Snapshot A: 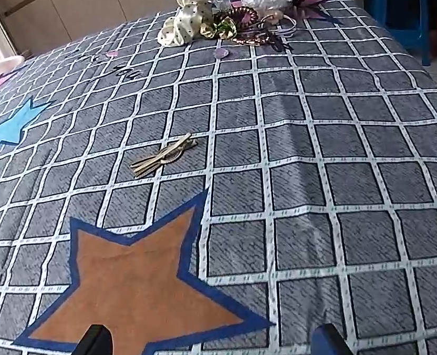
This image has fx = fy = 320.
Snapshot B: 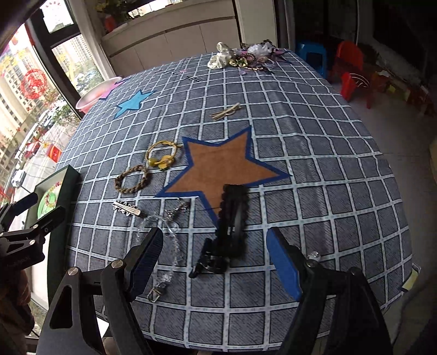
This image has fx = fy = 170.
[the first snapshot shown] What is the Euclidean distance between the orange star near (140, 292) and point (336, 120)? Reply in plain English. I'd say 7.6 inches.
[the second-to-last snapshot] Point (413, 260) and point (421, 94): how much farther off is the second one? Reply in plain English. About 3.9 inches further away.
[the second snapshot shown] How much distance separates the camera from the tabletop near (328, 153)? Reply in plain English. Close to 7.4 inches.
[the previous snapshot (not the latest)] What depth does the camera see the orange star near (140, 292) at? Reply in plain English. The orange star near (140, 292) sits about 6.9 inches away.
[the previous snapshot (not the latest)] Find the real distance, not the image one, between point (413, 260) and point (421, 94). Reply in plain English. Roughly 7.1 inches in a straight line.
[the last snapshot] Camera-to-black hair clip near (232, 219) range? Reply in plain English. Roughly 6.8 inches from the viewpoint.
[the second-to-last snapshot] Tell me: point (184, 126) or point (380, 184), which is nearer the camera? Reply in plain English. I'd say point (380, 184).
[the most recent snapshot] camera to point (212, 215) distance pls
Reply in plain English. I'd estimate 7.1 inches.
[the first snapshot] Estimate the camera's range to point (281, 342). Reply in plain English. Close to 5.5 inches.
